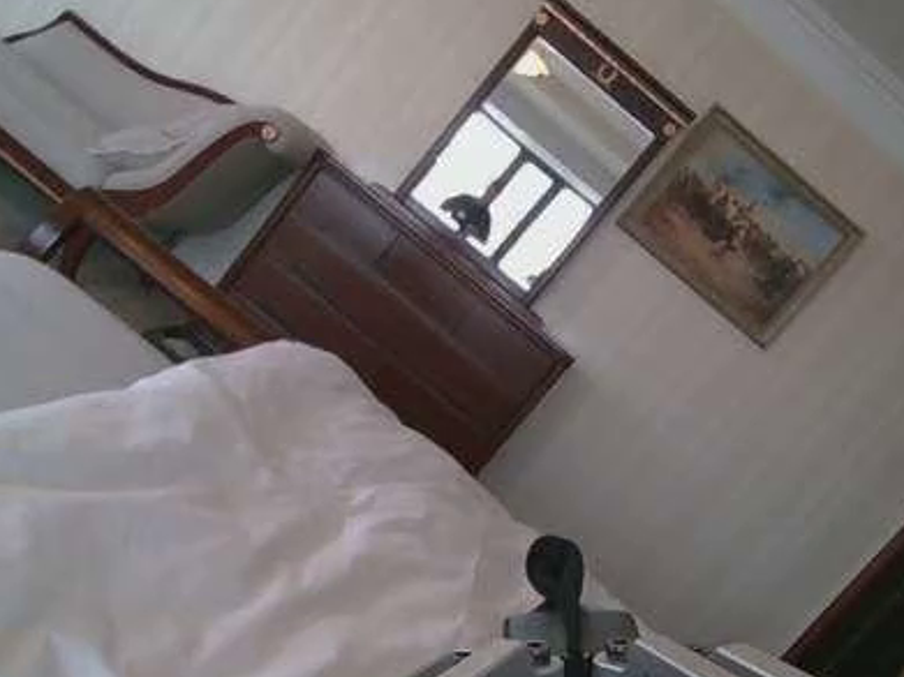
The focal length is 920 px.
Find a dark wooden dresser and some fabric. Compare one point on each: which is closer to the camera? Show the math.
Dark wooden dresser: pixel (357, 278), depth ≈ 317.9 cm
Fabric: pixel (42, 613), depth ≈ 58.8 cm
Depths: 58.8 < 317.9
Closer: fabric
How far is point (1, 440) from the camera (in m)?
0.690
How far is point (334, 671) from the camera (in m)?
0.783
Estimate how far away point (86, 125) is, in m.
3.099
